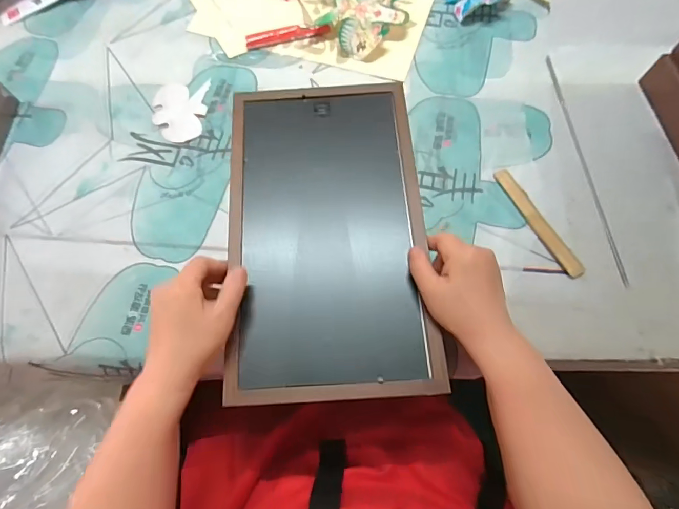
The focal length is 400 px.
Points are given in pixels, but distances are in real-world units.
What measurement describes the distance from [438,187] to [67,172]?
1.494 ft

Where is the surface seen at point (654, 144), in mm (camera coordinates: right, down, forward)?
(375, -131, 488)

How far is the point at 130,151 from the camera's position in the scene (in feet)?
1.63

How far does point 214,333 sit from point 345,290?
0.414 feet

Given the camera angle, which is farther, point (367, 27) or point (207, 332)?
point (367, 27)

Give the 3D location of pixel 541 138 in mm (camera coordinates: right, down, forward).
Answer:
(251, -144, 505)

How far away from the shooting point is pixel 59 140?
0.51 meters

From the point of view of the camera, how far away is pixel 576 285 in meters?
0.43

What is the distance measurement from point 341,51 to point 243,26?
0.501ft

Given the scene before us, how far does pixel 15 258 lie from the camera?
1.458 ft

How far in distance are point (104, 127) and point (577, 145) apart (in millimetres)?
599

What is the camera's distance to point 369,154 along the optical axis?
445 millimetres

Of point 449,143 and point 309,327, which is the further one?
point 449,143

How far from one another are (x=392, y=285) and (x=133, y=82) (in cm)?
45.2

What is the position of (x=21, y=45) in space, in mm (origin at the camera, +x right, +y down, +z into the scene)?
(-462, -303, 568)

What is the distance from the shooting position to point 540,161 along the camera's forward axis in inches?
19.30

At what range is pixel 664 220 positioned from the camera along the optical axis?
17.99 inches

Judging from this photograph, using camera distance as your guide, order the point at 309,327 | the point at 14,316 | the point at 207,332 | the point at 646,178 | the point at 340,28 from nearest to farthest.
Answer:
the point at 207,332, the point at 309,327, the point at 14,316, the point at 646,178, the point at 340,28

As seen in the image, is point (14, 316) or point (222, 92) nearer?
point (14, 316)

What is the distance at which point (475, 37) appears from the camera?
1.887 feet

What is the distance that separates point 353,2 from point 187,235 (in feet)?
1.31

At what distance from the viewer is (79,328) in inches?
16.48

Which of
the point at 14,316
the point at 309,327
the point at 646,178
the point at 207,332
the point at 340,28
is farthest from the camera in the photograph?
the point at 340,28
